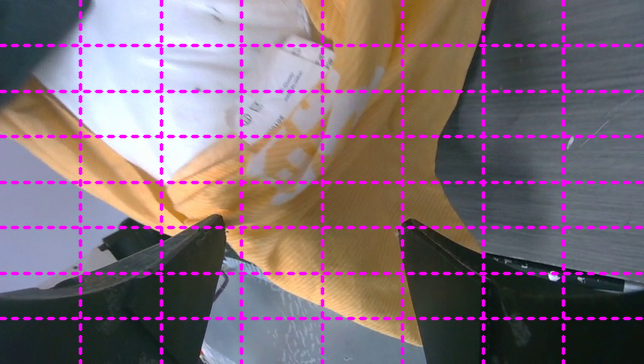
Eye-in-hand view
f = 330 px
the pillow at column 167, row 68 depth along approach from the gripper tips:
5.6 cm
